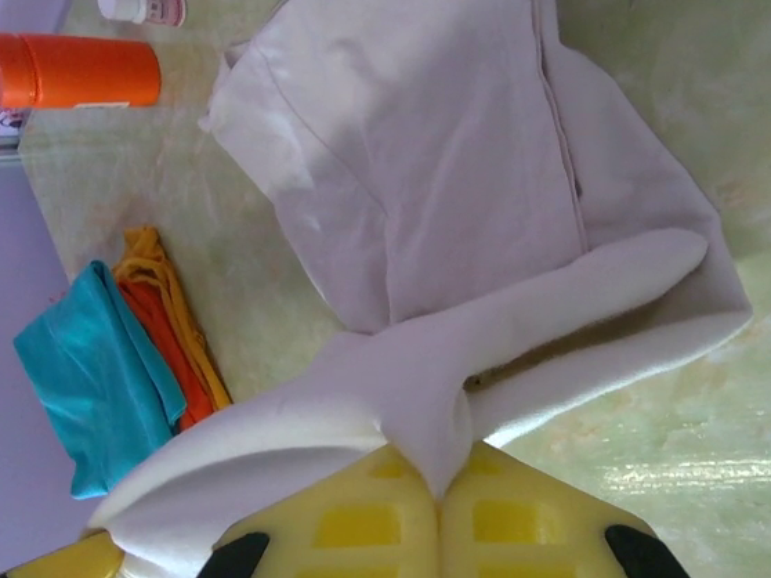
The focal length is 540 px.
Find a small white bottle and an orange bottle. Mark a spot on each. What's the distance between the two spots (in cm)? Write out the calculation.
Small white bottle: pixel (136, 2), depth ≈ 36.7 cm
Orange bottle: pixel (40, 71), depth ≈ 37.2 cm
Offset in the image plane ≈ 8.3 cm
Depth offset = 37.2 − 36.7 = 0.5 cm
Total distance = √(offset in the image plane² + depth offset²) = √(8.3² + 0.5²) = 8.3 cm
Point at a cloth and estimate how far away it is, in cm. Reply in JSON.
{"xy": [111, 396], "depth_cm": 49.8}
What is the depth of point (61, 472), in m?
0.681
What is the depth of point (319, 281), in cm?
35.4
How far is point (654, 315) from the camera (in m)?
0.199
